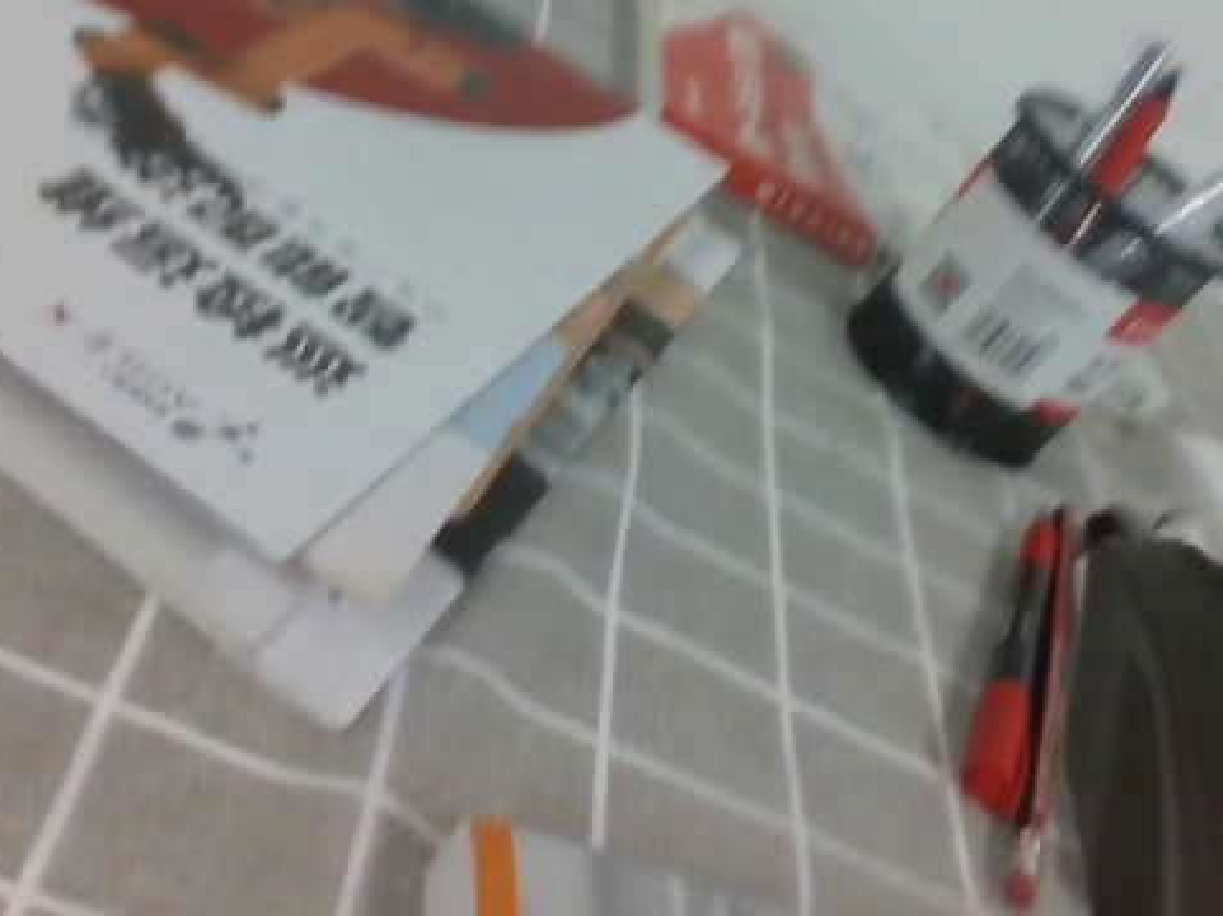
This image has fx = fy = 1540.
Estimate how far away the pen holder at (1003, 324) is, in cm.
53.0
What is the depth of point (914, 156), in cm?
68.5
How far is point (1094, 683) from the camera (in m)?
0.116
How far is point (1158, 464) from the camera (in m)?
0.608
